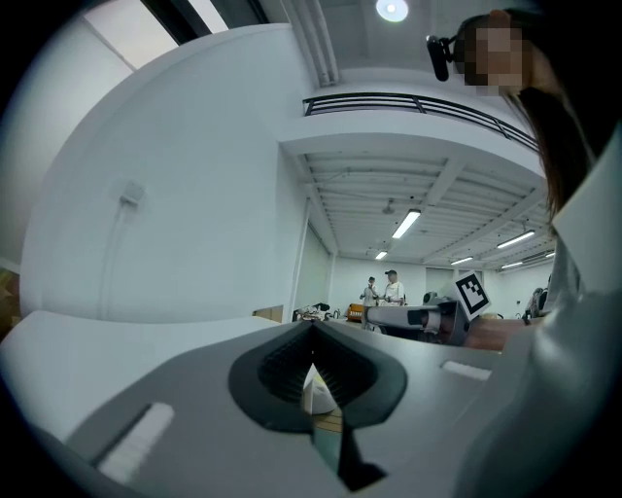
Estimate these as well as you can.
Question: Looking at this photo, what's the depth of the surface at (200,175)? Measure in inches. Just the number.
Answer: 25.7

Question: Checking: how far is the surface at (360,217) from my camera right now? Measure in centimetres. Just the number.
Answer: 320.7

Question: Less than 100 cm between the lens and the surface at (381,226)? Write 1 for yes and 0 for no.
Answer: 0

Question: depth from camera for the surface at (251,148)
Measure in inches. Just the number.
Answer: 39.4

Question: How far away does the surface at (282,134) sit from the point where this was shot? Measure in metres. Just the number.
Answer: 1.377

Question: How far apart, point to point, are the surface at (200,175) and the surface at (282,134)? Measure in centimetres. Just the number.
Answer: 116.0

